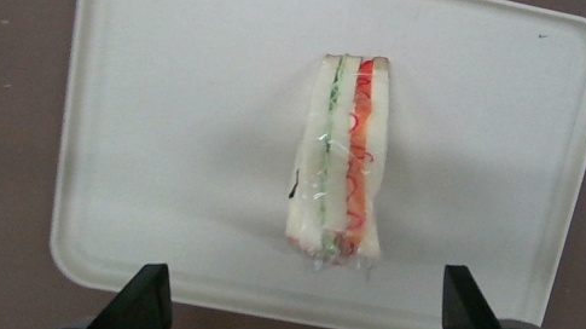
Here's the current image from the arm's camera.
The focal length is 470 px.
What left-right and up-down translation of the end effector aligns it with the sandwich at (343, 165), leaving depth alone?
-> 1.2 centimeters right and 0.2 centimeters up
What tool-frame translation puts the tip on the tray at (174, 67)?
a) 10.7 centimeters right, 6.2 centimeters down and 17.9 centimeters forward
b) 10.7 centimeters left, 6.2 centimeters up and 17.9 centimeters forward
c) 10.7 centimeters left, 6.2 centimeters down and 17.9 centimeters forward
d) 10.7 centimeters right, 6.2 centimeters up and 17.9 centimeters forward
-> b
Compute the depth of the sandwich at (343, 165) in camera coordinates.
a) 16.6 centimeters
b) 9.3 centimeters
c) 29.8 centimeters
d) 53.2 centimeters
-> c
